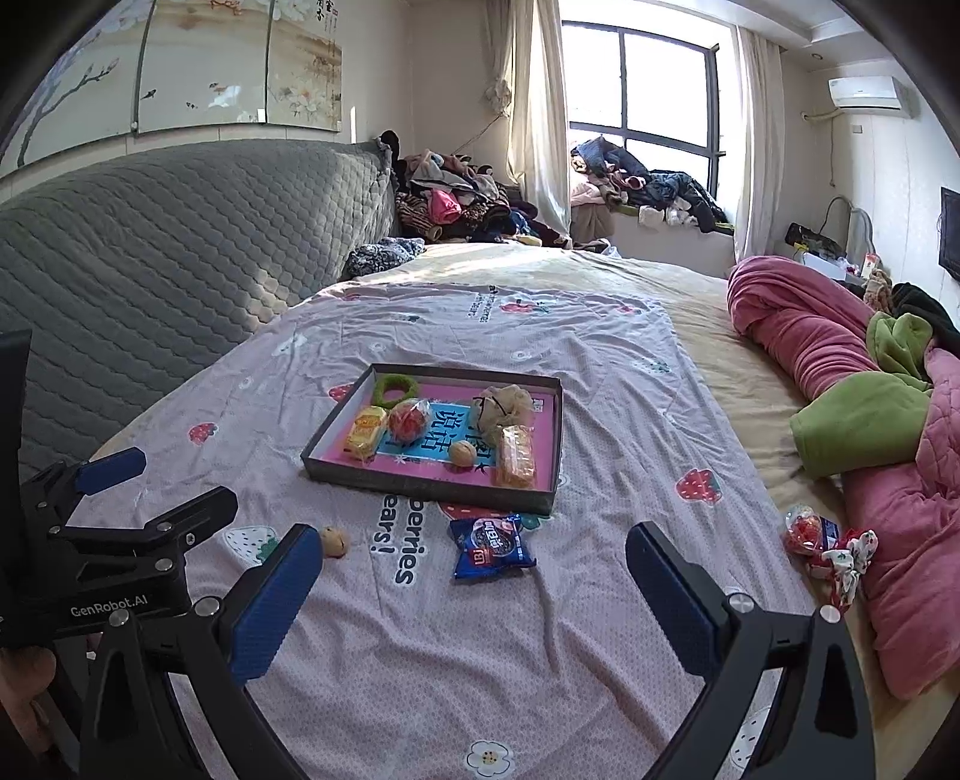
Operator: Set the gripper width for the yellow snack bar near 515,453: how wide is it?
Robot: It's about 4.2 cm across.
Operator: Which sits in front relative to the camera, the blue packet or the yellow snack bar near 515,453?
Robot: The nearer one is the blue packet.
